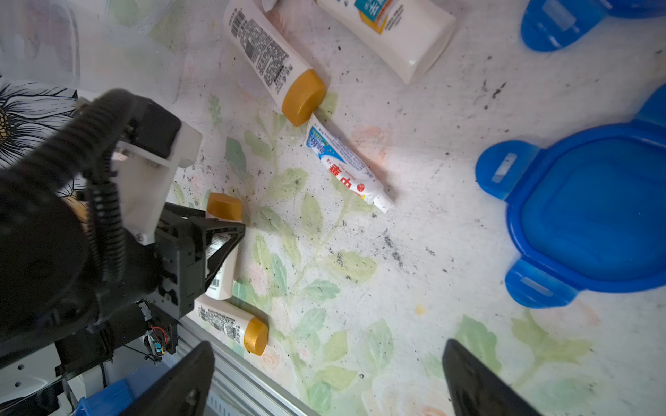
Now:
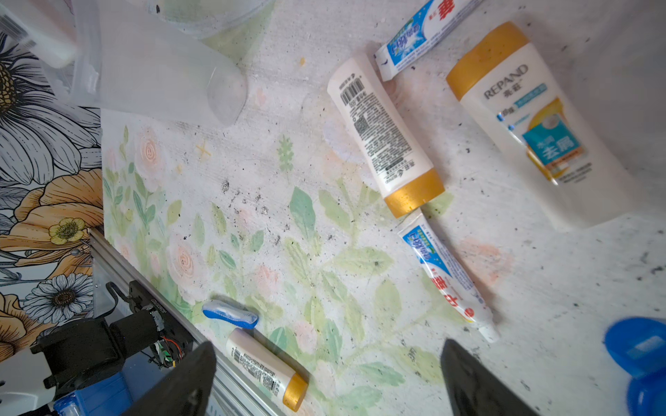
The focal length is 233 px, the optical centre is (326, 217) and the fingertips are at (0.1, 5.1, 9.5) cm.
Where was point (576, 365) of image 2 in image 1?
[462, 212]
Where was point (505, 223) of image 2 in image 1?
[380, 101]
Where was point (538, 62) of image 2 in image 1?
out of view
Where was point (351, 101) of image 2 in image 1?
[238, 31]
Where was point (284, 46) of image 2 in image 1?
[199, 17]
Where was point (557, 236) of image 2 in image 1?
[419, 95]
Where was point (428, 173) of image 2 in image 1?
[306, 73]
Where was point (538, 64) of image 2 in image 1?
out of view
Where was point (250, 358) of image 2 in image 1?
[214, 312]
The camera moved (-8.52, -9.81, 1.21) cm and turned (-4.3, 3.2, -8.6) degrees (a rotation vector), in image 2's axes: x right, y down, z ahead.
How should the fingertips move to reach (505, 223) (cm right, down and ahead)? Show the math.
Same point in image 1: (380, 101)
Lens distortion: small
Corrected for the turn = (380, 101) rotated by (4.3, -3.2, 8.6) degrees = (387, 89)
Parallax in y = 89 − 223 = -134 px
Pixels from centre = 89 − 217 = -128 px
Depth = (focal length × move down − pixels from centre × move ahead) / parallax = (233 × (-9.81) − (-128) × 1.21) / (-134) = (-2285.73 − (-154.88)) / (-134) = -2130.85 / (-134) = 15.9 cm
Right of the camera = (x − centre x) × depth / focal length = (505 − 326) × 15.9 / 233 = 12.2 cm
Down from the camera = (y − centre y) × depth / focal length = (223 − 217) × 15.9 / 233 = 0.4 cm
Offset = (right, down, depth) − fingertips = (12.2, 0.4, 15.9) − (0.1, 5.1, 9.5) = (12.1, -4.7, 6.4) cm
Between the fingers? no
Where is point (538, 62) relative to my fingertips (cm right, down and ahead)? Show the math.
Same point in image 1: out of view, so can't triangulate
Depth by eye ≈ 13.6 cm
Right of the camera ≈ 12.4 cm
Down from the camera ≈ -8.5 cm
Offset = (right, down, depth) − fingertips = (12.4, -8.5, 13.6) − (0.1, 5.1, 9.5) = (12.3, -13.6, 4.1) cm
Between the fingers? no
